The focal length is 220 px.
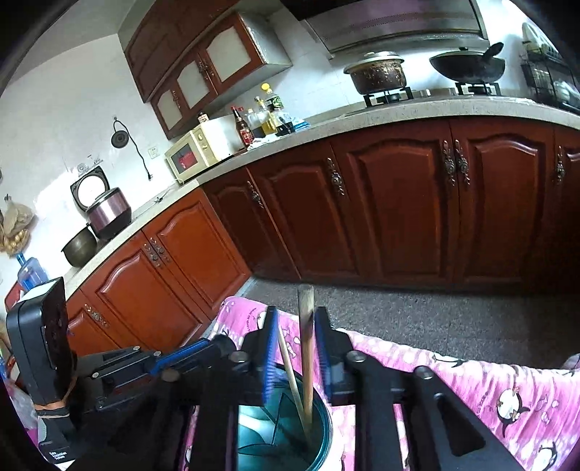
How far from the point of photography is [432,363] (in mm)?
193

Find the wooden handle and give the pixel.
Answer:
(307, 344)

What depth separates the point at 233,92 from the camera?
1.062m

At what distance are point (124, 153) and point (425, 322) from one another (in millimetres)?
2051

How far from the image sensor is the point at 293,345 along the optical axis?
0.314m

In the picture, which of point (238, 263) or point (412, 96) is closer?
point (412, 96)

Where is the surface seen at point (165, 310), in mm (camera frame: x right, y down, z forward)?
(-646, 269, 990)

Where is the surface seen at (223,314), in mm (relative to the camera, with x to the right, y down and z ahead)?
(-146, 122, 452)

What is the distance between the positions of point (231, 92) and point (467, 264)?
1511 millimetres

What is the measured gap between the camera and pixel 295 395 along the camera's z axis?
17.3 centimetres

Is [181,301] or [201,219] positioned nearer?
[181,301]

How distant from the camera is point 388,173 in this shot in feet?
2.102

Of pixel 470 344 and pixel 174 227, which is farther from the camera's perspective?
pixel 174 227

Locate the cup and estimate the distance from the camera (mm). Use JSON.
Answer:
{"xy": [323, 431], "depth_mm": 141}

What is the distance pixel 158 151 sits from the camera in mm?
1347

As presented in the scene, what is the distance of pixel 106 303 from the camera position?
739 millimetres

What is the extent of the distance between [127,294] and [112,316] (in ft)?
0.443

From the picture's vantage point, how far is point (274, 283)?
1.401m

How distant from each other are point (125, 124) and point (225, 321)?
1.689 meters
